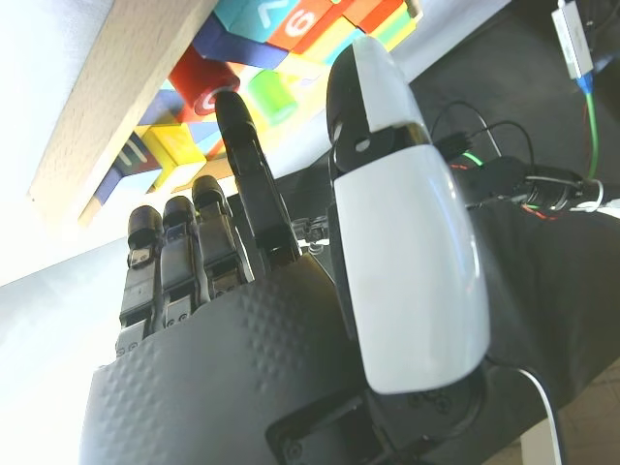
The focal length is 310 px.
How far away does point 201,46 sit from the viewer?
0.119 m

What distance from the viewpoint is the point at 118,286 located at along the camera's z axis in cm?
33.6

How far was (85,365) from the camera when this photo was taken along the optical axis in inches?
11.83

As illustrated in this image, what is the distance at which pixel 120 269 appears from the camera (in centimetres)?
33.8

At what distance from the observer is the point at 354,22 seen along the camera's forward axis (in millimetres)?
173
